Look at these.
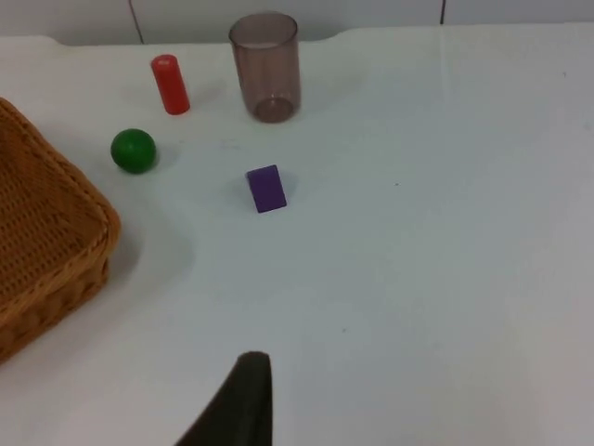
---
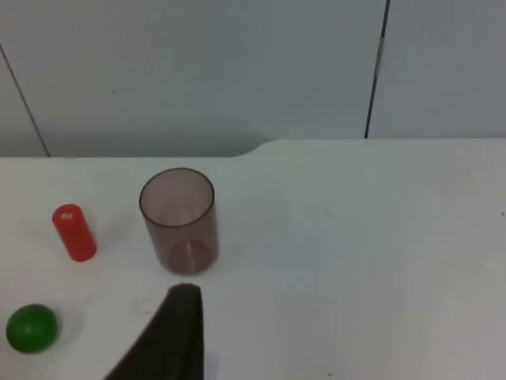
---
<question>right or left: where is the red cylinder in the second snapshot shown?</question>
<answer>left</answer>
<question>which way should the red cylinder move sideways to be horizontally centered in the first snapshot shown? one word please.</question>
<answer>right</answer>
